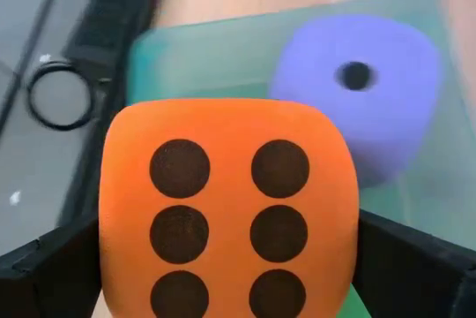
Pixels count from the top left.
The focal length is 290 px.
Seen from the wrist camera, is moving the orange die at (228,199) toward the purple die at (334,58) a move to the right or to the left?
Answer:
right
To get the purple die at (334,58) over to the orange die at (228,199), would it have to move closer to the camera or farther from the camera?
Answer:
closer
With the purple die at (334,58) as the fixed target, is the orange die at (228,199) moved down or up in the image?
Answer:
up
